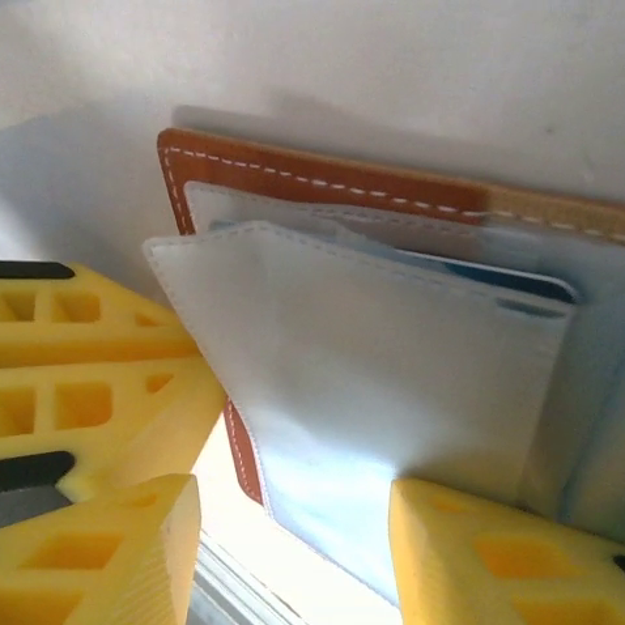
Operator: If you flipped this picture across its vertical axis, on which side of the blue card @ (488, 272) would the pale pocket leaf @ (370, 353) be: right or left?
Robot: Right
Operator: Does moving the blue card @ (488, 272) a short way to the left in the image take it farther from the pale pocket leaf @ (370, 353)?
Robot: No
